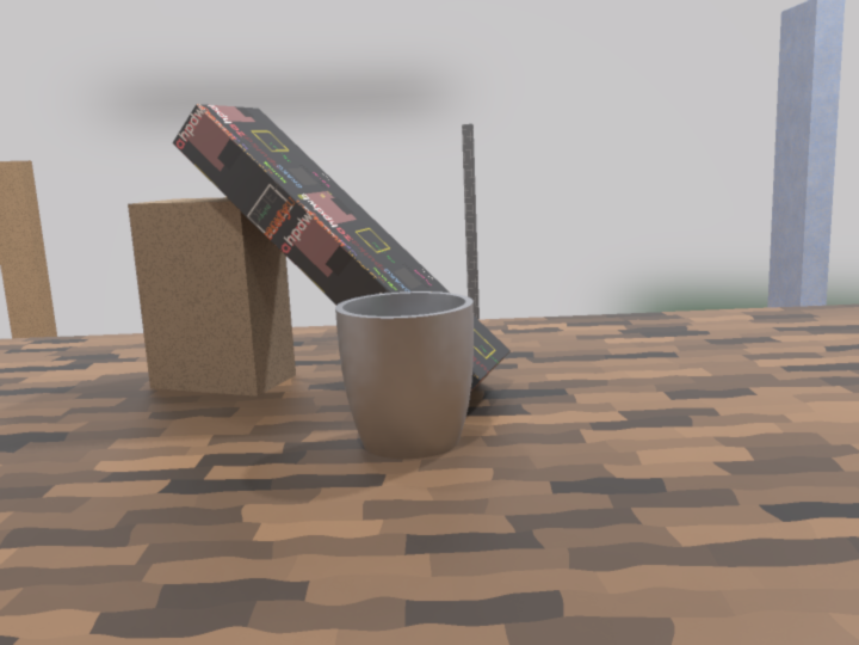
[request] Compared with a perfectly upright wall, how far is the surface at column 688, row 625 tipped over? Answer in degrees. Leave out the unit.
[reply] 90
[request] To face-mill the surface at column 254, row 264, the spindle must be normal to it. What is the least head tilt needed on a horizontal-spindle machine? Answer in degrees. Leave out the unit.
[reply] 0
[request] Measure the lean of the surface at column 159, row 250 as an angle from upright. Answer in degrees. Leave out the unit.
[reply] 0
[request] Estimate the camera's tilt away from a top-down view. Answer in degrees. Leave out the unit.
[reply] 78
